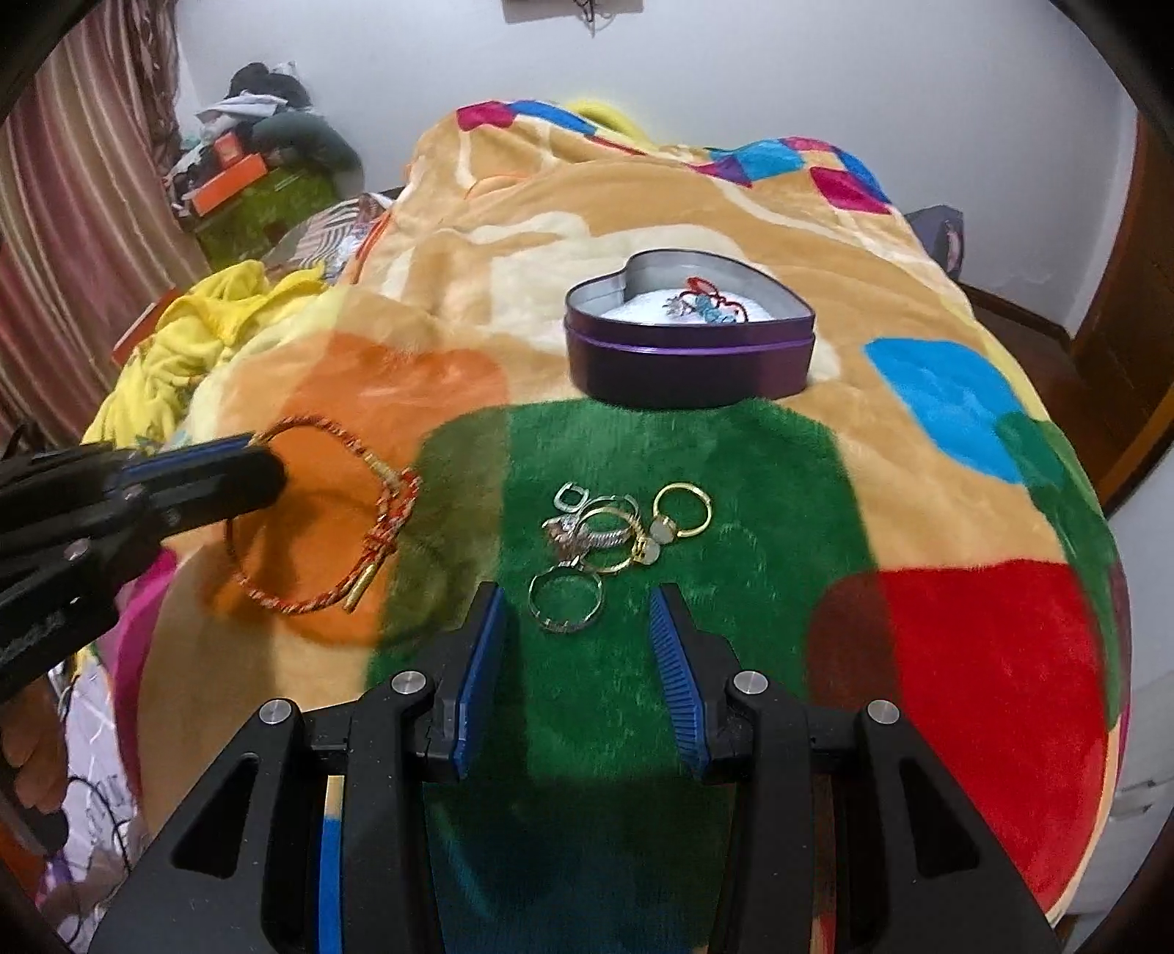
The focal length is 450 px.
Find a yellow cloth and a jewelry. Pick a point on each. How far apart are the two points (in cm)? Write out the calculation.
Yellow cloth: pixel (205, 326), depth ~ 45.1 cm
Jewelry: pixel (662, 528), depth ~ 13.4 cm
Difference across the image ~ 59.0 cm
Depth difference = 45.1 - 13.4 = 31.7 cm
Straight-line distance = sqrt(difference across the image**2 + depth difference**2) = sqrt(59.0**2 + 31.7**2) = 67.0 cm
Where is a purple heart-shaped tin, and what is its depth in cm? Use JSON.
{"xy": [666, 365], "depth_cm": 15.5}
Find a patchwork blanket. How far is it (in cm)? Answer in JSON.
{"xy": [910, 541], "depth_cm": 11.3}
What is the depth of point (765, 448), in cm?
14.7
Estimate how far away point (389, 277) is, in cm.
26.6
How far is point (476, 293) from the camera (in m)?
0.247
